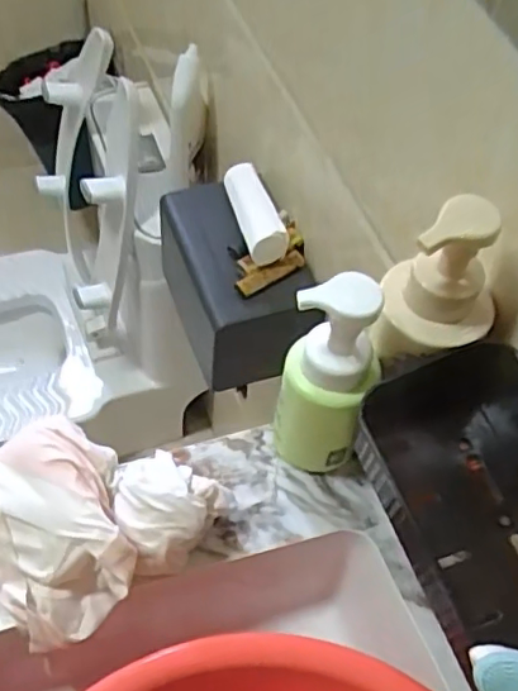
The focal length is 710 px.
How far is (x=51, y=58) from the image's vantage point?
157.9cm

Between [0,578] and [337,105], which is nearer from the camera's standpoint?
[0,578]

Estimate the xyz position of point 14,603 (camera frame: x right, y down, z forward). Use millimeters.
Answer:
(-162, 171, 446)

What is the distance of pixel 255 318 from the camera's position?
72.9 cm

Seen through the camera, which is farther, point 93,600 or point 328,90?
point 328,90

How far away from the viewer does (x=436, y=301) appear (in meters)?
0.455

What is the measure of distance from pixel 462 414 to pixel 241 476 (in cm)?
16.7

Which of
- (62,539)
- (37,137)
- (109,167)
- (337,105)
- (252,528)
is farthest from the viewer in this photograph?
(37,137)

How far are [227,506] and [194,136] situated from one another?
63.7cm

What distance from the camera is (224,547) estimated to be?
1.620 feet

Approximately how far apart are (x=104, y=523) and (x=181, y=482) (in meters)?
0.057

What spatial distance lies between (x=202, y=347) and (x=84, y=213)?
95.4cm

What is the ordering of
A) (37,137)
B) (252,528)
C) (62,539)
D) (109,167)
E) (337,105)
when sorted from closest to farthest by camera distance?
(62,539)
(252,528)
(337,105)
(109,167)
(37,137)

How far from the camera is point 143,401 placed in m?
1.322

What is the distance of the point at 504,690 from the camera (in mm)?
338

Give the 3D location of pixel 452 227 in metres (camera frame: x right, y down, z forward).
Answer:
(0.107, -0.063, 0.410)

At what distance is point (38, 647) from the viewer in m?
0.440

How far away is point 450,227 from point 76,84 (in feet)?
3.081

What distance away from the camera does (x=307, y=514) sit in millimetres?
517

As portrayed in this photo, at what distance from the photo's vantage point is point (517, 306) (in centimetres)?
46.3

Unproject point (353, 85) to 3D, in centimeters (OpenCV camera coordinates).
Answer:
(7.7, -21.0, 62.2)

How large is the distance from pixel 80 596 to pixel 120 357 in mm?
904

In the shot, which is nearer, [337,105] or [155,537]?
[155,537]
